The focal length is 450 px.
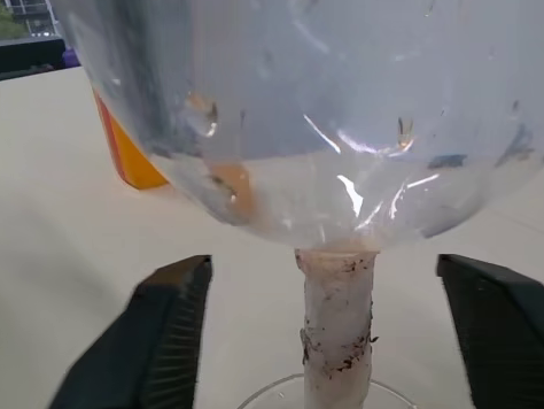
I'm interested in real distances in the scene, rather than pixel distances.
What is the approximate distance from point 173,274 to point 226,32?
0.04 meters

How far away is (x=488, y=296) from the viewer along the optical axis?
0.252 feet

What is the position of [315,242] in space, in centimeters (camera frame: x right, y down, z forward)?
(0.7, 0.6, 7.2)

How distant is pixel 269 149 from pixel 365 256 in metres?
0.03

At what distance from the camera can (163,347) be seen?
0.07 meters

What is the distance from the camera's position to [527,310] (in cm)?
6.9

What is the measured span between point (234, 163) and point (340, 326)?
41mm

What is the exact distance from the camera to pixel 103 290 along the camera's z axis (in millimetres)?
197

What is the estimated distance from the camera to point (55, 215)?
258 mm

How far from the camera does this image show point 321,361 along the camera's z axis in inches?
3.60

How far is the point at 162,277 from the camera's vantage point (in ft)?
0.27

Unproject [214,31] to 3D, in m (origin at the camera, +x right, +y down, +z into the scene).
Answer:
(-0.007, -0.022, 0.058)

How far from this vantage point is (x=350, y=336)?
88 millimetres

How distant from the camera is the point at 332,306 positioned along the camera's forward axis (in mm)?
85

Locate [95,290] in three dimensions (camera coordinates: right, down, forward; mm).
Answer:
(-77, 37, 197)
